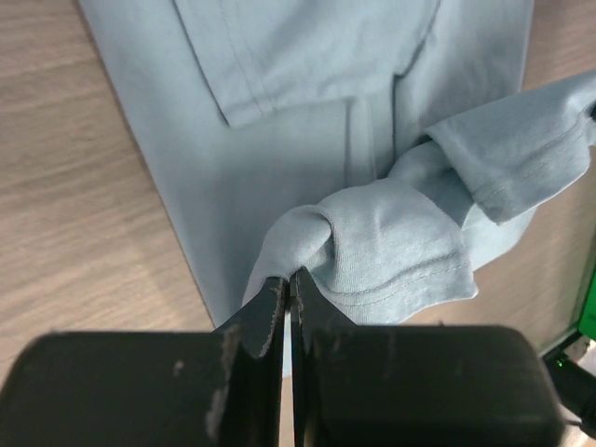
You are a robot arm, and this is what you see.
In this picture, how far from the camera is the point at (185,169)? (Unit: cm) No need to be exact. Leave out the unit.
18
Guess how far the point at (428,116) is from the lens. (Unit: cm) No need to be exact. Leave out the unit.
23
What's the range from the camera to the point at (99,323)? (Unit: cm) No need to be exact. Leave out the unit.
19
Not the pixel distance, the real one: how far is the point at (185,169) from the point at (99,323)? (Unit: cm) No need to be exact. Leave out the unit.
9
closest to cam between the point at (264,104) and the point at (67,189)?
point at (67,189)
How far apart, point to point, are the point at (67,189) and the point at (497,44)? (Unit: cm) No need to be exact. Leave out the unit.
27
